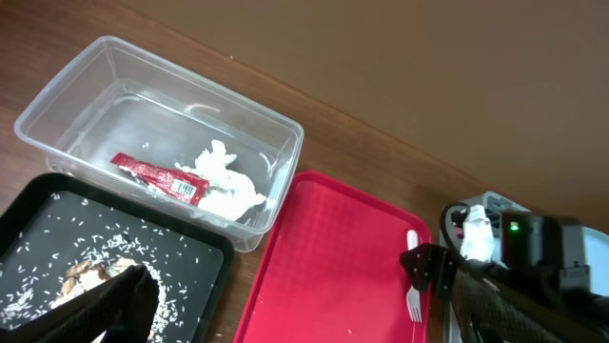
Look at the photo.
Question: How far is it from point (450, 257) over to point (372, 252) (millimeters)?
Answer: 156 mm

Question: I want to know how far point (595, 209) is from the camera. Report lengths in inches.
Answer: 28.0 in

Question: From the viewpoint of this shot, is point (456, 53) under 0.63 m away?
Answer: yes

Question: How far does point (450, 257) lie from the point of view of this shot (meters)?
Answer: 0.409 m

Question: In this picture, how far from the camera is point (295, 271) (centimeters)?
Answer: 48.4 cm

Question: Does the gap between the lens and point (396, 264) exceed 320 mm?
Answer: yes

